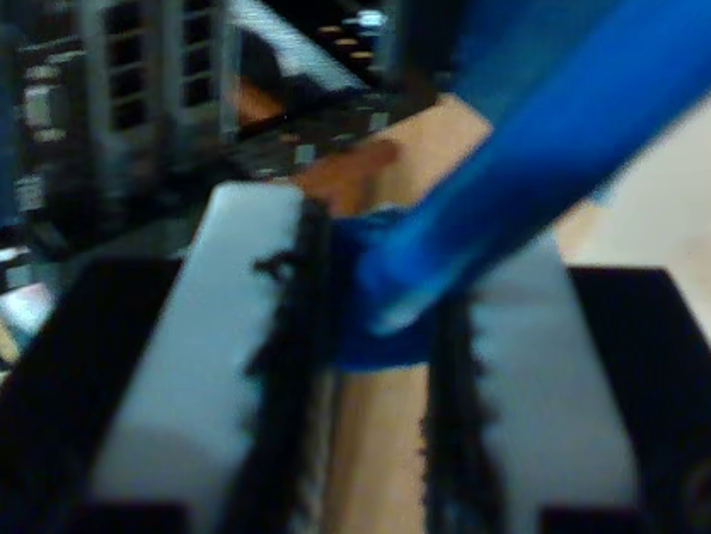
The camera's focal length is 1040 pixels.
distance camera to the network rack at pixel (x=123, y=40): 0.329 m.
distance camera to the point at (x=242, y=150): 0.412 m.
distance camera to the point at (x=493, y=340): 0.079 m.
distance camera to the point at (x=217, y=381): 0.075 m.
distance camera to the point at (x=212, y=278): 0.088 m.
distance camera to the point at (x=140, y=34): 0.332 m.
